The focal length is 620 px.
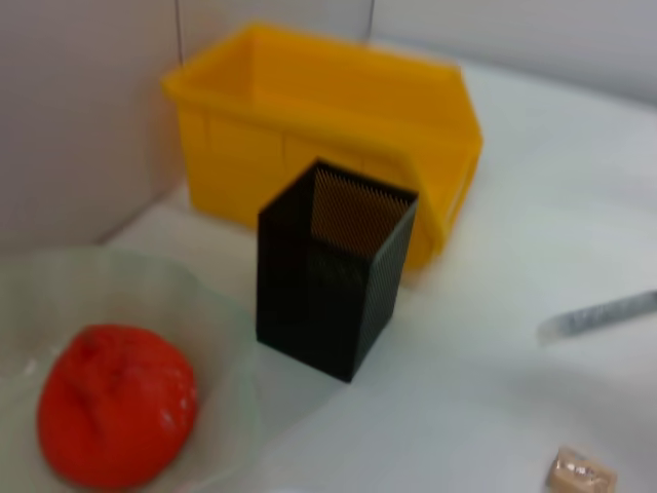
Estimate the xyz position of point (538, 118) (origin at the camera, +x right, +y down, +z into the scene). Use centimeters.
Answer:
(23.7, -14.3, 69.0)

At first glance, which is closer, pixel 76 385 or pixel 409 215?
pixel 76 385

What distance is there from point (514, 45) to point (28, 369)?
66.0 centimetres

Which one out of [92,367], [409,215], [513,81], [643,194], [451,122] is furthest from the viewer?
[513,81]

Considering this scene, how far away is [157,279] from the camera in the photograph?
391 millimetres

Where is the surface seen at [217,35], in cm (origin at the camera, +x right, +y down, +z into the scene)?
(-8.6, -17.6, 52.0)

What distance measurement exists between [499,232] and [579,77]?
0.360 m

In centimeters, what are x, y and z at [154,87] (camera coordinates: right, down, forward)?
(-12.5, -12.1, 47.1)

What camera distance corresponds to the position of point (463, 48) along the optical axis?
804 millimetres

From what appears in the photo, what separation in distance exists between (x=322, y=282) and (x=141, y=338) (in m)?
0.105

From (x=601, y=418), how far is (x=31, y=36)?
15.99 inches

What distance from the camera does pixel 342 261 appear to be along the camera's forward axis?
337 mm

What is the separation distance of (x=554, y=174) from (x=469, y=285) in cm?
19.7

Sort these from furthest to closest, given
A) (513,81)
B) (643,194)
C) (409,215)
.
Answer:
(513,81), (643,194), (409,215)

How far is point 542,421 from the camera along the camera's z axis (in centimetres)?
38.6

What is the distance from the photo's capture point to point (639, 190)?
1.935ft

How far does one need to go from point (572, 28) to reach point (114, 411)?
2.230 feet

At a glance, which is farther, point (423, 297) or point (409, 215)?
point (423, 297)

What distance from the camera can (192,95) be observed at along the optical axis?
0.430 metres

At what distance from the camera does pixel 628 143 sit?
0.659m

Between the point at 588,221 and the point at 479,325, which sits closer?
the point at 479,325

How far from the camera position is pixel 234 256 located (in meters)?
0.482

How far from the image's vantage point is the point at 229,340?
1.196ft
